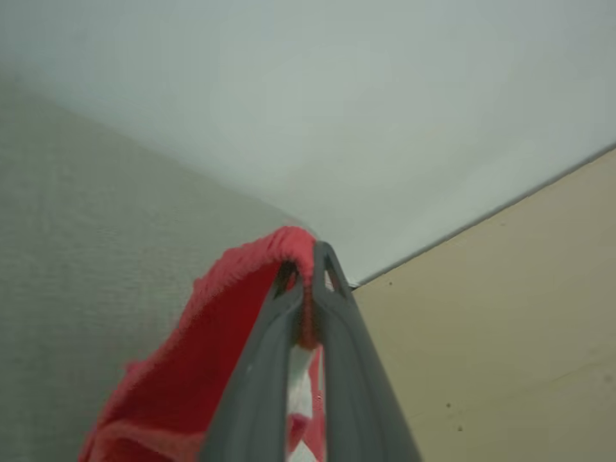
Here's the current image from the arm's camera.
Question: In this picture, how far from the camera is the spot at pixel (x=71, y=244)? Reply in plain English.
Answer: The camera is 8.9 inches from the spot at pixel (x=71, y=244).

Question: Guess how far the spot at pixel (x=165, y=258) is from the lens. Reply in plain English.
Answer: Close to 11.9 inches.

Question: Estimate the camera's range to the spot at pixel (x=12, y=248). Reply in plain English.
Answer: About 7.4 inches.

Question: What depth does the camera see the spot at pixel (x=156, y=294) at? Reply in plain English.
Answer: It's roughly 10.5 inches from the lens.

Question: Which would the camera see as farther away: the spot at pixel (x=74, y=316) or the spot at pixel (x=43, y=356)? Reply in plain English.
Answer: The spot at pixel (x=74, y=316) is further away.

